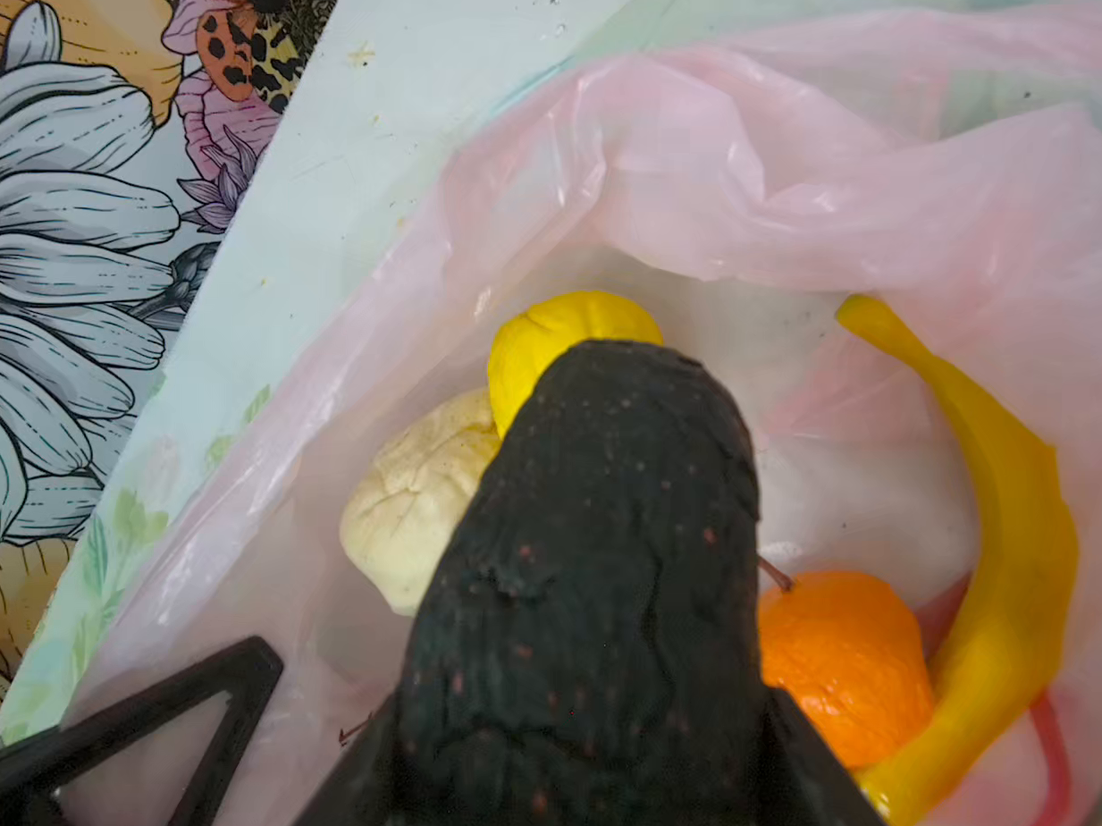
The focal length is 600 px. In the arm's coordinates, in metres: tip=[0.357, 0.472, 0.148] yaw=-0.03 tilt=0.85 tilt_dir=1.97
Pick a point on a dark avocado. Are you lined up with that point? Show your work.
Dark avocado: pixel (590, 572)
Where the gripper would land if it went straight down: (580, 725)
Gap right in the picture ~ 0.012 m
Gap up in the picture ~ 0.021 m
Picture right, in the arm's axes = (cos(yaw), sin(yaw)) = (cos(-0.03), sin(-0.03)) = (1.000, -0.030)
Picture up, in the arm's axes = (-sin(yaw), cos(yaw)) = (0.030, 1.000)
Move = gap right * picture right + gap up * picture up = 0.012 * (1.000, -0.030) + 0.021 * (0.030, 1.000) = (0.013, 0.021) m
New position = tip + move = (0.357, 0.472) + (0.013, 0.021) = (0.370, 0.493) m
Length of the move = sqrt(0.013**2 + 0.021**2) = 0.025 m
Lined up (within 0.02 m)? 0.025 >= 0.02, so no
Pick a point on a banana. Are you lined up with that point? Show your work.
Banana: pixel (1019, 536)
Where the gripper would land if it went straight down: (580, 725)
Gap right in the picture ~ 0.081 m
Gap up in the picture ~ 0.029 m
Picture right, in the arm's axes = (cos(yaw), sin(yaw)) = (cos(-0.03), sin(-0.03)) = (1.000, -0.030)
Picture up, in the arm's axes = (-sin(yaw), cos(yaw)) = (0.030, 1.000)
Move = gap right * picture right + gap up * picture up = 0.081 * (1.000, -0.030) + 0.029 * (0.030, 1.000) = (0.082, 0.027) m
New position = tip + move = (0.357, 0.472) + (0.082, 0.027) = (0.439, 0.499) m
Length of the move = sqrt(0.082**2 + 0.027**2) = 0.086 m
Lined up (within 0.02 m)? 0.086 >= 0.02, so no
